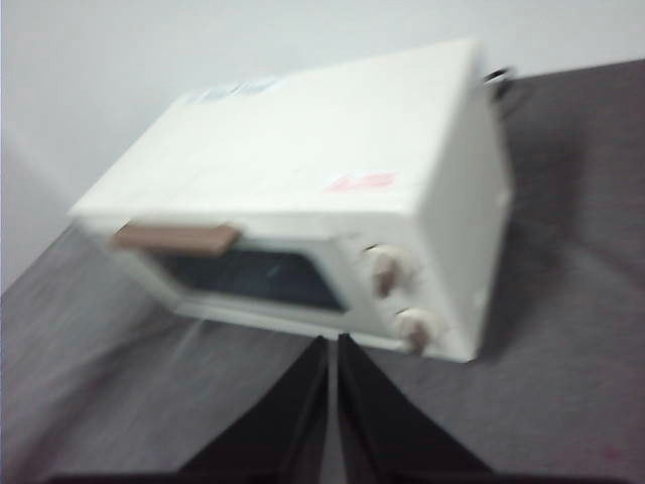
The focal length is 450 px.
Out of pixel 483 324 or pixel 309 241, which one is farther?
pixel 483 324

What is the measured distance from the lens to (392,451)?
0.07m

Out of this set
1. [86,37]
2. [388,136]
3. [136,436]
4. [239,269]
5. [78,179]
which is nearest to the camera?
[388,136]

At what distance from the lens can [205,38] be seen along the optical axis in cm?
79.9

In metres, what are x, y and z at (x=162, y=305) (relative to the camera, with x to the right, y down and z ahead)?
(-0.234, 0.090, 0.635)

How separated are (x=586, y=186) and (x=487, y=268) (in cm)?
18.3

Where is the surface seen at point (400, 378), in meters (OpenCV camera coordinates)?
(0.064, 0.127, 0.417)

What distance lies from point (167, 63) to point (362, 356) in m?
0.89

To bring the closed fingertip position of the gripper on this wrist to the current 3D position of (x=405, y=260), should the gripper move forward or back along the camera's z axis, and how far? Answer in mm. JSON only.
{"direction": "forward", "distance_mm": 171}

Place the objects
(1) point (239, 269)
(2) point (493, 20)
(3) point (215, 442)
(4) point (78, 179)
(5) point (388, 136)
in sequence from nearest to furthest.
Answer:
(3) point (215, 442)
(5) point (388, 136)
(1) point (239, 269)
(2) point (493, 20)
(4) point (78, 179)

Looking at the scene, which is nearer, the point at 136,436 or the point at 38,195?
the point at 136,436

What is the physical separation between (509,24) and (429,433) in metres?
0.69

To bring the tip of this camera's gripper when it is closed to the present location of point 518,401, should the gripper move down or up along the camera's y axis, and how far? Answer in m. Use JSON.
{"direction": "down", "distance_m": 0.099}

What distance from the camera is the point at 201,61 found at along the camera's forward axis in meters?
0.84

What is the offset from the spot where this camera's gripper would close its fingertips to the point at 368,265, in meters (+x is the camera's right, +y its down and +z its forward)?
(0.025, -0.012, 0.192)

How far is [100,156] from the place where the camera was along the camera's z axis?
1.14m

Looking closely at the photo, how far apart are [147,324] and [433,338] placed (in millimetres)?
422

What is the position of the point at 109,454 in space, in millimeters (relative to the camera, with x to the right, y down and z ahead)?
(-236, 229, 488)

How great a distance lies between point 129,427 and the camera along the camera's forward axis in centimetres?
50.3

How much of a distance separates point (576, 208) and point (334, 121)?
0.28 metres

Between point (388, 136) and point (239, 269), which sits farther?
point (239, 269)

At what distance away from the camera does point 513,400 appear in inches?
14.41

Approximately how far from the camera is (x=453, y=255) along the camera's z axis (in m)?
0.32

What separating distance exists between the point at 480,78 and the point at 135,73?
0.76 meters

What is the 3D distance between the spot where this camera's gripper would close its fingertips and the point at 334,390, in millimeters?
333

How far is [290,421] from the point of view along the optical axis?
0.259ft

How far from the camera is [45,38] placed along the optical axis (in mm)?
900
